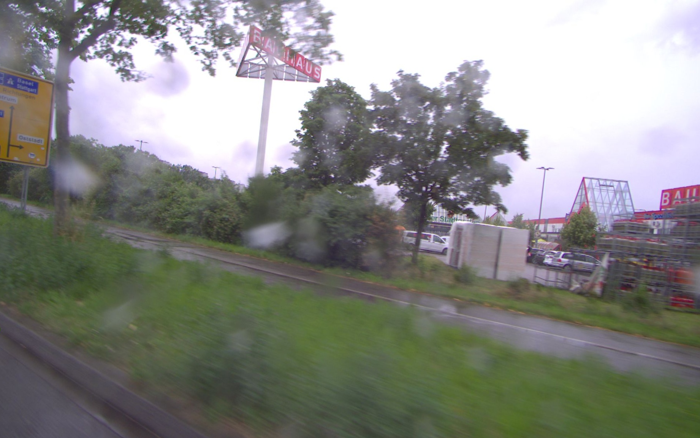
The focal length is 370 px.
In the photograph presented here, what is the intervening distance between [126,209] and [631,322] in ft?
72.0

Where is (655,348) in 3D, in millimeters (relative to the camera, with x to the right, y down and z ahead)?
(5414, 2203, 6557)

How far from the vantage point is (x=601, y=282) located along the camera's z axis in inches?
554

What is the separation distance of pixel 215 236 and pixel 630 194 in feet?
246

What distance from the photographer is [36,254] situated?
198 inches

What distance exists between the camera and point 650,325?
8186 mm

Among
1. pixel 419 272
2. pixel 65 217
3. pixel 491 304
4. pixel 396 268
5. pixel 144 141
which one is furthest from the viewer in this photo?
pixel 144 141

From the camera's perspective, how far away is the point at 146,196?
20.2m

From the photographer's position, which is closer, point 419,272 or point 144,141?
point 419,272

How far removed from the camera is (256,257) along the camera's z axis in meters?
13.3

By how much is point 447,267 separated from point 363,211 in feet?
31.9

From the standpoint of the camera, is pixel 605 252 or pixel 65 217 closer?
pixel 65 217

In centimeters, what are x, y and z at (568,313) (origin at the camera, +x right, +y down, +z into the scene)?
(489, 204, 832)

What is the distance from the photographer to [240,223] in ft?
52.0

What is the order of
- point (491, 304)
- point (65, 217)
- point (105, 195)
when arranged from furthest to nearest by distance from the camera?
point (105, 195) > point (491, 304) > point (65, 217)

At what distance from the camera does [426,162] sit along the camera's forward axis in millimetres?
17366

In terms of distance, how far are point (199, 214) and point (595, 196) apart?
232 ft

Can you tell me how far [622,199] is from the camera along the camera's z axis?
66.2 m

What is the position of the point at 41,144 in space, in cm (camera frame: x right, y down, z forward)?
(-1147, -264, 1407)

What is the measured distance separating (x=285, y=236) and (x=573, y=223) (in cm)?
3678

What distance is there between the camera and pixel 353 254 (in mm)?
12212

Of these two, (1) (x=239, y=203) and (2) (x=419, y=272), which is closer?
(2) (x=419, y=272)

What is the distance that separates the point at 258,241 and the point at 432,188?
820 cm
